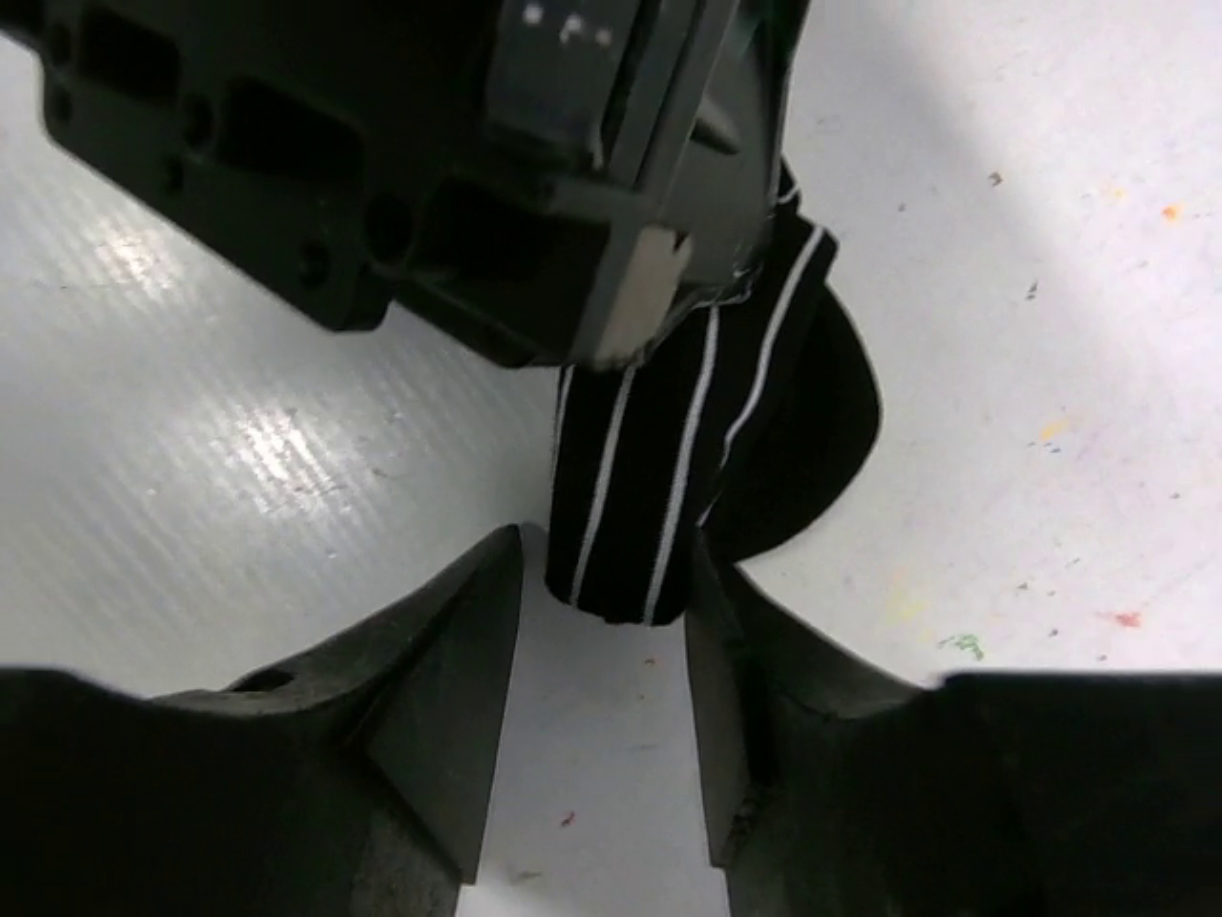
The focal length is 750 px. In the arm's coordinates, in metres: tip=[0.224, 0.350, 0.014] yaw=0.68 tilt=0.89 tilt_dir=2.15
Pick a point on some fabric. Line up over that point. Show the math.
Fabric: pixel (655, 438)
Spot straight below the gripper: (600, 547)
Error right in the picture ≈ 0.010 m
Error up in the picture ≈ 0.022 m
Picture right, in the arm's axes = (cos(yaw), sin(yaw)) = (cos(0.68), sin(0.68)) = (0.778, 0.629)
Picture up, in the arm's axes = (-sin(yaw), cos(yaw)) = (-0.629, 0.778)
Move = error right · picture right + error up · picture up = 0.010 · (0.778, 0.629) + 0.022 · (-0.629, 0.778) = (-0.006, 0.023) m
Target = tip + move = (0.224, 0.350) + (-0.006, 0.023) = (0.218, 0.373) m
Distance to move = √((-0.006)² + 0.023²) = 0.024 m
Lined up before the move (within 0.02 m)? 0.024 ≥ 0.02, so no
